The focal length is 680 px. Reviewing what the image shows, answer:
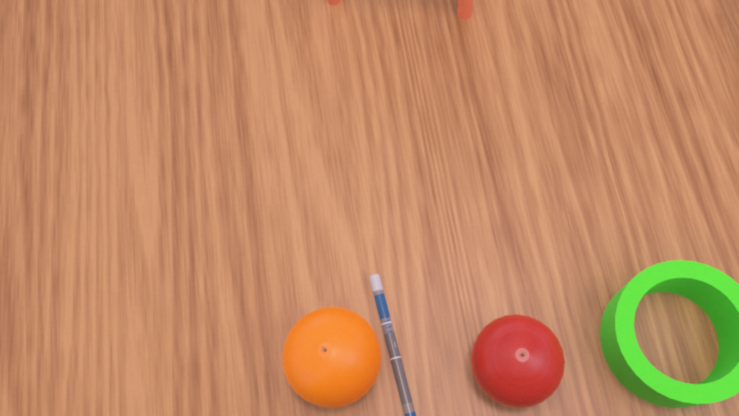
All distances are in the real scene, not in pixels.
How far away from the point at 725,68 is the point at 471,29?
227 millimetres

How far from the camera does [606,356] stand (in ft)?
1.726

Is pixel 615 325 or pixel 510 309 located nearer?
pixel 615 325

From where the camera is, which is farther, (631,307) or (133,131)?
(133,131)

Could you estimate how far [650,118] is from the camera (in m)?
0.596

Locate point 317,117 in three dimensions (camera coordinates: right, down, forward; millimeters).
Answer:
(-47, -83, 625)

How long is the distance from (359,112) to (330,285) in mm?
162

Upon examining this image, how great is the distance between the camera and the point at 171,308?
1.893 ft

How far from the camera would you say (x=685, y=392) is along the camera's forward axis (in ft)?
1.555

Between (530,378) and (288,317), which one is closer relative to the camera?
(530,378)

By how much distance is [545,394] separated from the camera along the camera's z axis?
19.07 inches

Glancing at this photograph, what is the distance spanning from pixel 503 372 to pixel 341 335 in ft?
0.383

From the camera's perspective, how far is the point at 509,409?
526mm

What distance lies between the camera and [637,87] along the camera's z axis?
60.7 centimetres

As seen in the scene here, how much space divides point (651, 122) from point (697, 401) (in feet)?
0.795

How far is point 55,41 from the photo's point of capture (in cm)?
68.0

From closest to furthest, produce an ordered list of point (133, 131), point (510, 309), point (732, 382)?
point (732, 382), point (510, 309), point (133, 131)

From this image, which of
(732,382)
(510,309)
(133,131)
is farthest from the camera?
(133,131)

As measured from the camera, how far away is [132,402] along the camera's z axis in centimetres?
55.3

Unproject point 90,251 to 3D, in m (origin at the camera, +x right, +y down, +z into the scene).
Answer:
(-0.245, 0.038, 0.601)

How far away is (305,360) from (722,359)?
31.1cm

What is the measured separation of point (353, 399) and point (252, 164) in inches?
9.16

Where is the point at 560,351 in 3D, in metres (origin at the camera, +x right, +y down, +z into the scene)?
(0.137, 0.103, 0.491)
